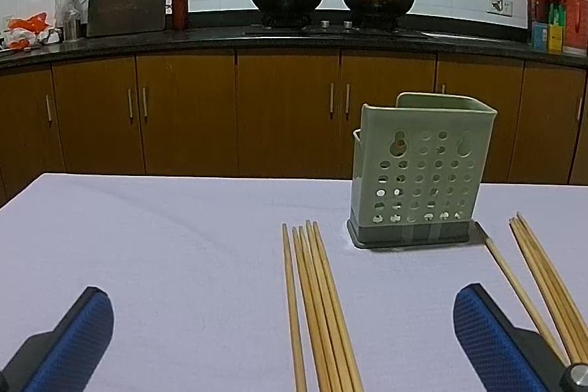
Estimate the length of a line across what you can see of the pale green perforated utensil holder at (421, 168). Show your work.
Physical span ≈ 16.0 cm
Opposite edges: (416, 245), (427, 93)
Span in pixels = √((427 − 416)² + (245 − 93)²) = 152 px
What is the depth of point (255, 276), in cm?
36.0
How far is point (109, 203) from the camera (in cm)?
49.0
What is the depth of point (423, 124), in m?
0.355
